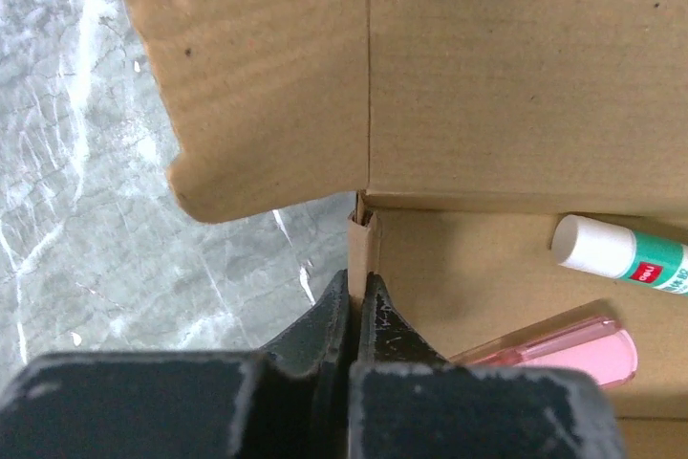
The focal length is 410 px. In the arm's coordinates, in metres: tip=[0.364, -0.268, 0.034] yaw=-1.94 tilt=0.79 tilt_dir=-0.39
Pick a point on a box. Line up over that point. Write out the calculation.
Box: pixel (503, 114)
Spot straight below the gripper: (363, 271)
Error right in the picture: about 0.035 m
Error up in the picture: about 0.051 m
Picture right, in the arm's axes = (cos(yaw), sin(yaw)) = (cos(-1.94), sin(-1.94)) = (-0.361, -0.933)
Picture up, in the arm's axes = (-sin(yaw), cos(yaw)) = (0.933, -0.361)
Move = error right * picture right + error up * picture up = 0.035 * (-0.361, -0.933) + 0.051 * (0.933, -0.361) = (0.035, -0.051) m
New position = tip + move = (0.364, -0.268) + (0.035, -0.051) = (0.399, -0.319) m
Length of the move = sqrt(0.035^2 + (-0.051)^2) = 0.062 m
Lined up before moving (within 0.02 m)? 0.062 >= 0.02, so no
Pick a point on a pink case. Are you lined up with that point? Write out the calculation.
Pink case: pixel (590, 348)
Spot straight below the gripper: (363, 271)
Error right in the picture: about 0.088 m
Error up in the picture: about -0.027 m
Picture right, in the arm's axes = (cos(yaw), sin(yaw)) = (cos(-1.94), sin(-1.94)) = (-0.361, -0.933)
Picture up, in the arm's axes = (-sin(yaw), cos(yaw)) = (0.933, -0.361)
Move = error right * picture right + error up * picture up = 0.088 * (-0.361, -0.933) + (-0.027) * (0.933, -0.361) = (-0.057, -0.072) m
New position = tip + move = (0.364, -0.268) + (-0.057, -0.072) = (0.307, -0.340) m
Length of the move = sqrt((-0.057)^2 + (-0.072)^2) = 0.092 m
Lined up (within 0.02 m)? 0.092 >= 0.02, so no
